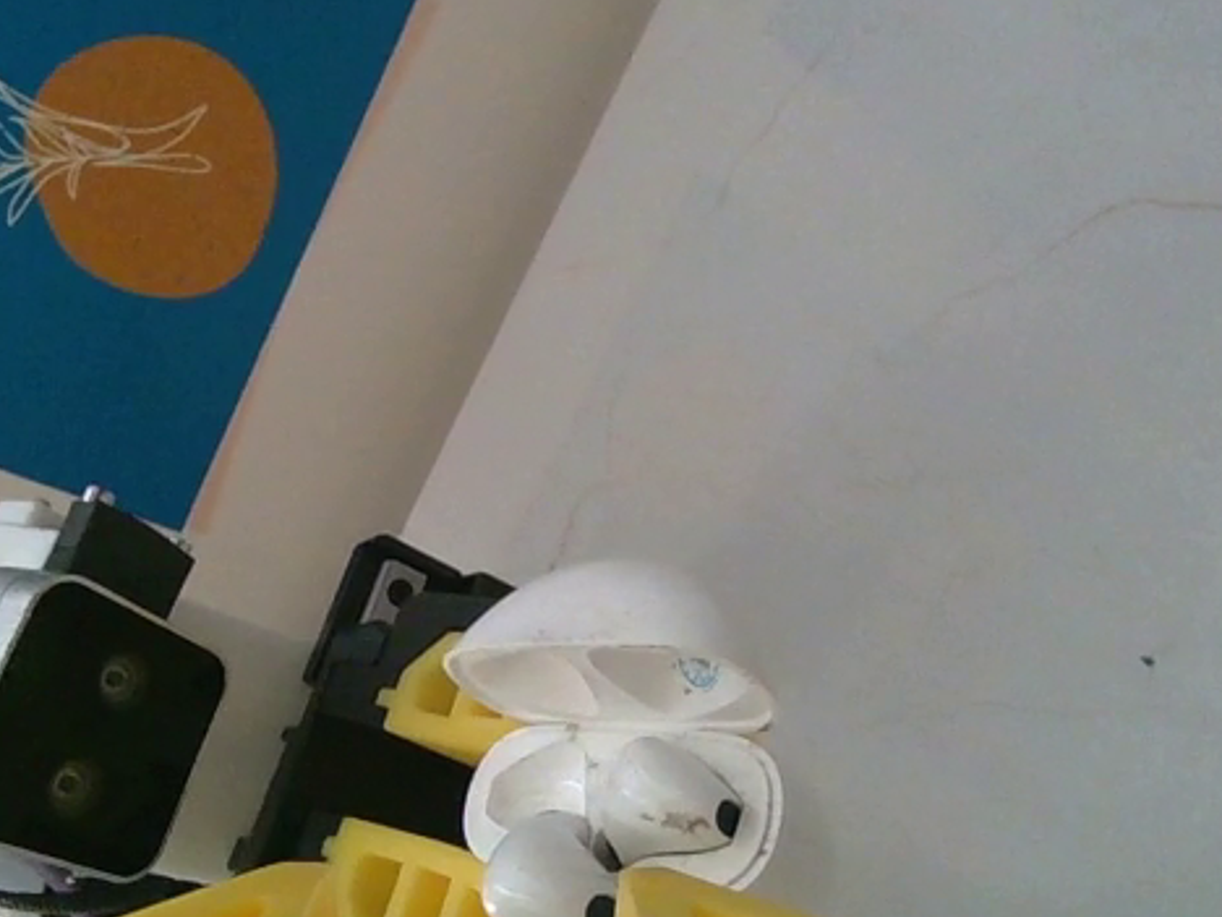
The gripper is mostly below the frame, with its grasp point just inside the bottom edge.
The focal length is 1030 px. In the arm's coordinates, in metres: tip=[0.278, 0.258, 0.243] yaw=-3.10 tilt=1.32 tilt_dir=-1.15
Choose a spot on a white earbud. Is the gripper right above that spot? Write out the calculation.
White earbud: at (547, 881)
Where the gripper would land: right of the image
Offset right in the image ≈ -0.014 m
Offset up in the image ≈ 0.011 m
Image right, in the arm's axes = (cos(yaw), sin(yaw)) = (cos(-3.10), sin(-3.10)) = (-0.999, -0.042)
Image up, in the arm's axes = (-sin(yaw), cos(yaw)) = (0.042, -0.999)
Move = offset right × image right + offset up × image up = -0.014 × (-0.999, -0.042) + 0.011 × (0.042, -0.999) = (0.014, -0.010) m
Target = tip + move = (0.278, 0.258) + (0.014, -0.010) = (0.292, 0.248) m
Distance to move = √(0.014² + (-0.010)²) = 0.017 m
Lined up (within 0.02 m)? 0.017 < 0.02, so yes
